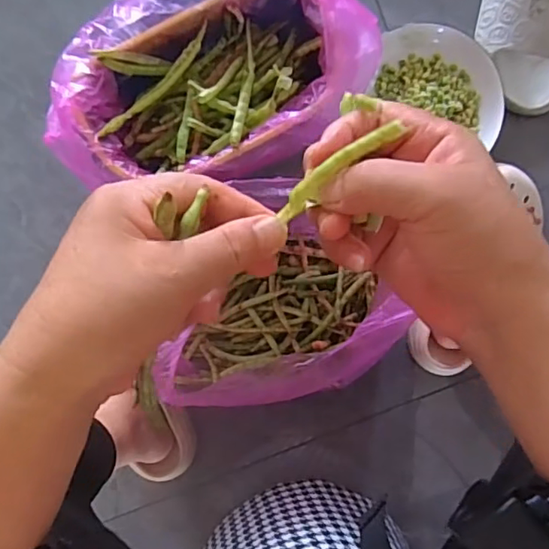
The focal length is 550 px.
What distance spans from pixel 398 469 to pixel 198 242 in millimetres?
560

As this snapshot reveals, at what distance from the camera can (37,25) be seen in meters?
0.691

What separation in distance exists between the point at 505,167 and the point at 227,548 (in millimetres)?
542

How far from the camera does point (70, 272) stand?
0.682ft

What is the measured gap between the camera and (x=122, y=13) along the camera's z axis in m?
0.529

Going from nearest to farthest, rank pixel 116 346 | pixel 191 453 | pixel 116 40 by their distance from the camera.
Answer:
pixel 116 346 → pixel 116 40 → pixel 191 453

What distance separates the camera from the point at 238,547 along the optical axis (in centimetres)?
58.2

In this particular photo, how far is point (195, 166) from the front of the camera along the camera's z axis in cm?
52.9

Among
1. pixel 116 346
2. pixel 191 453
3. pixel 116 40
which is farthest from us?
pixel 191 453

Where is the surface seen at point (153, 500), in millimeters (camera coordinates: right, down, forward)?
(-154, 290, 693)

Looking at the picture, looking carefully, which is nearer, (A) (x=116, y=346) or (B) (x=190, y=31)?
(A) (x=116, y=346)

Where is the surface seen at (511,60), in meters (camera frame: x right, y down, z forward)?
(0.289, -0.257, 0.685)

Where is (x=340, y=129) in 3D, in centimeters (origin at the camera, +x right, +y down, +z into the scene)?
(2.9, -6.2, 24.3)

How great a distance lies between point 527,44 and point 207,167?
413mm

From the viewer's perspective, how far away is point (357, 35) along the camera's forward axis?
1.715 ft

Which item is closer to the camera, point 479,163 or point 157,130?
point 479,163

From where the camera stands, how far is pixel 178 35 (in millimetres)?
540

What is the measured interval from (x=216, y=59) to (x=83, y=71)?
12.8 cm

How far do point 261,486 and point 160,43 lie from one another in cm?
53.2

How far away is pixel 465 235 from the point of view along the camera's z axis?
0.682 ft

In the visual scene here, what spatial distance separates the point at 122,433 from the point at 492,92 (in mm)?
567

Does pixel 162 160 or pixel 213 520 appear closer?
pixel 162 160

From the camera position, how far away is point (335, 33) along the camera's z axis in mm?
516
